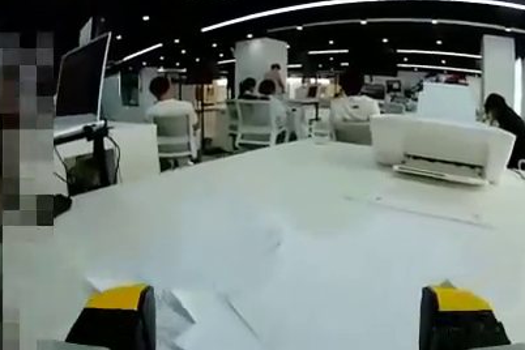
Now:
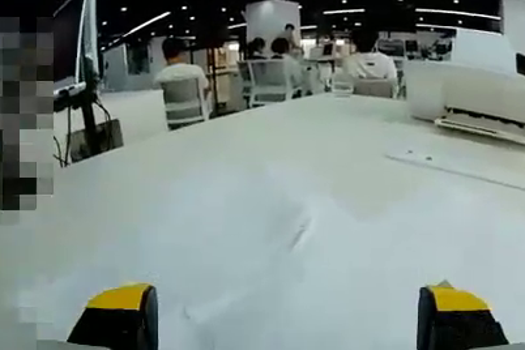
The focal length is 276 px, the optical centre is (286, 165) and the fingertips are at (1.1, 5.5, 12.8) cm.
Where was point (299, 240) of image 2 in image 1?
[275, 264]
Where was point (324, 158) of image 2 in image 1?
[299, 199]
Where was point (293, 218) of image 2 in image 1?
[270, 246]
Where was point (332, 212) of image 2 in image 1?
[303, 242]
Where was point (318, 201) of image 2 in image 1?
[291, 233]
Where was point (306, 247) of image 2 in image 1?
[280, 270]
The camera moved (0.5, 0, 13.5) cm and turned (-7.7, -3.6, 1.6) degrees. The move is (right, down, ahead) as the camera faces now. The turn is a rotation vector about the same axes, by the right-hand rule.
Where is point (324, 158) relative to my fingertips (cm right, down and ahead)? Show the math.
Same point in image 1: (299, 199)
Lens distortion: small
Without the rotation = (299, 199) rotated by (7.7, 3.6, -1.6) degrees = (317, 161)
Shift in x = 317 − 324 = -7 px, too small to triangulate
Depth ≈ 38.0 cm
Right of the camera = (x − centre x) × depth ÷ focal length = (324 − 286) × 38.0 ÷ 276 = 5.2 cm
Down from the camera = (y − centre y) × depth ÷ focal length = (158 − 165) × 38.0 ÷ 276 = -1.0 cm
Offset = (right, down, depth) − fingertips = (5.2, -1.0, 38.0) − (1.1, 5.5, 12.8) = (4.1, -6.5, 25.2) cm
If I closed now, would that point be between the fingertips? no
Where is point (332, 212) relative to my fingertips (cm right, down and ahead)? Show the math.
Same point in image 1: (303, 242)
Lens distortion: too large to triangulate
Depth ≈ 24.7 cm
Right of the camera = (x − centre x) × depth ÷ focal length = (332 − 286) × 24.7 ÷ 276 = 4.1 cm
Down from the camera = (y − centre y) × depth ÷ focal length = (212 − 165) × 24.7 ÷ 276 = 4.2 cm
Offset = (right, down, depth) − fingertips = (4.1, 4.2, 24.7) − (1.1, 5.5, 12.8) = (3.0, -1.3, 11.9) cm
If I closed now, would that point be between the fingertips? no
